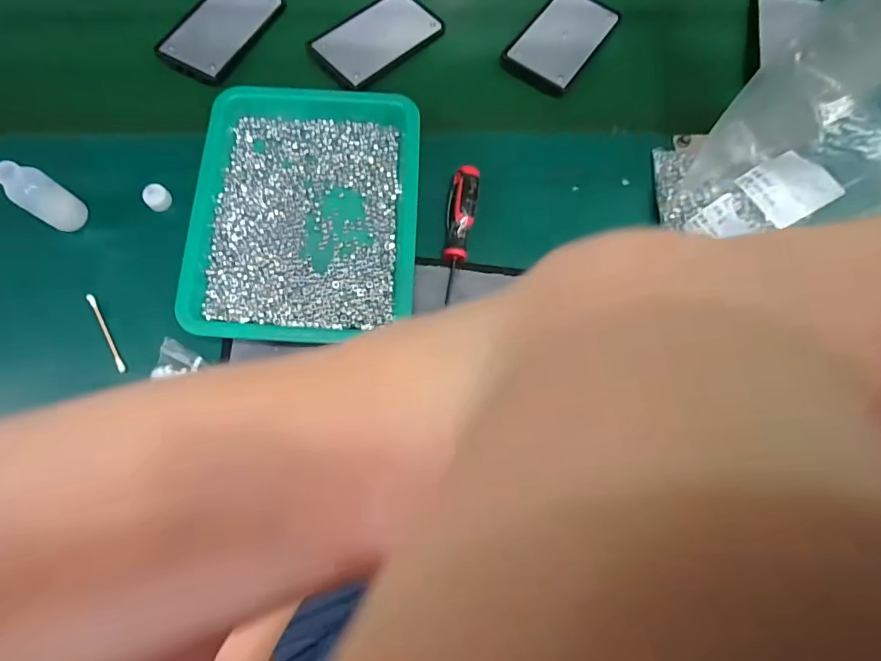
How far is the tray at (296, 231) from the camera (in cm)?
38.7
